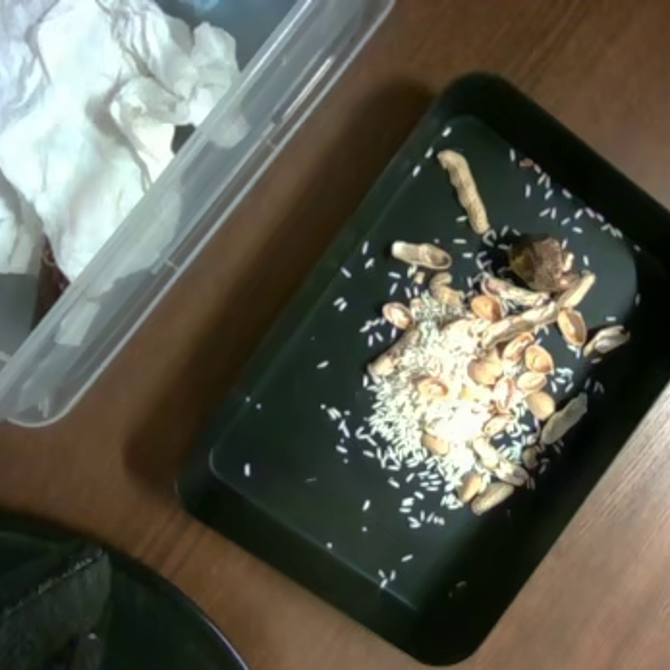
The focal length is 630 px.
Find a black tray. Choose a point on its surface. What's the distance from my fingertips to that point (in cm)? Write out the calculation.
Where the fingertips would meet: at (402, 575), depth ≈ 9.5 cm
Black tray: at (282, 508), depth ≈ 35.8 cm
Forward = object depth - fingertip depth = 35.8 - 9.5 = 26.3 cm
Right of the fingertips ≈ -6.9 cm
Down from the fingertips ≈ 5.8 cm
Distance = sqrt(forward^2 + right^2 + down^2) = sqrt(26.3^2 + (-6.9)^2 + 5.8^2) = 27.8 cm
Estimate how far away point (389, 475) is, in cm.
36.1
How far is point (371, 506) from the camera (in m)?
0.361
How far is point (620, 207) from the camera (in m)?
0.346
